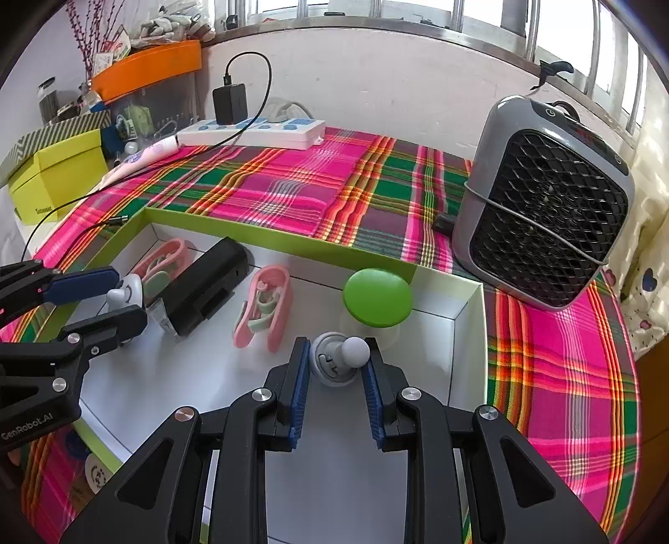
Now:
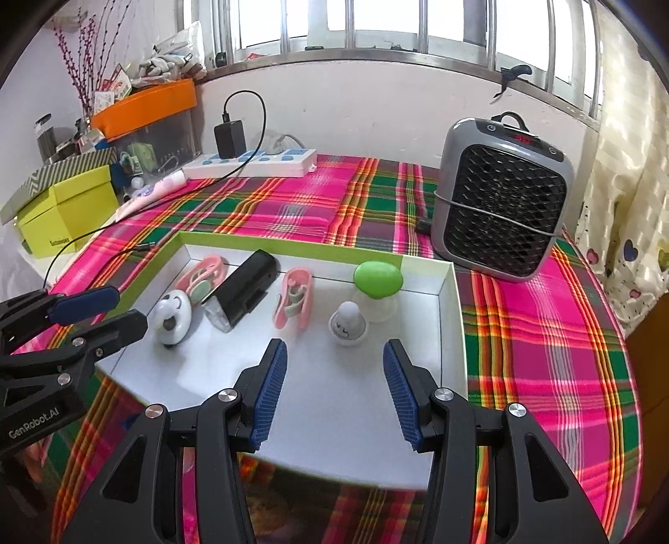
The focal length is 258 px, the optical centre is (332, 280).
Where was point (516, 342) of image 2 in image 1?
[537, 390]
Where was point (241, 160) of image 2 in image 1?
[238, 126]
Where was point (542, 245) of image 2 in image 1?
[587, 274]
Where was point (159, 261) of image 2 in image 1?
[120, 241]
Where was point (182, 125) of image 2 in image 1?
[184, 88]
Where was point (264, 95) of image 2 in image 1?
[273, 59]
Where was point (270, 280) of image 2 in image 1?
[237, 278]
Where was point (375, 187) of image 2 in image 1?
[388, 169]
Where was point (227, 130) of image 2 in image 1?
[227, 93]
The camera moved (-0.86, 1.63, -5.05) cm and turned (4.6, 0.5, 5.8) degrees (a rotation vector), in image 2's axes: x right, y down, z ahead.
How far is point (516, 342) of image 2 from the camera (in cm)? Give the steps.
In image 1: (537, 390)
Lens distortion: too large to triangulate
Estimated depth ≈ 15.8 cm
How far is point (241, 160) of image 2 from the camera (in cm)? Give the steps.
In image 1: (238, 126)
Lens distortion: too large to triangulate
Estimated depth ≈ 37.5 cm
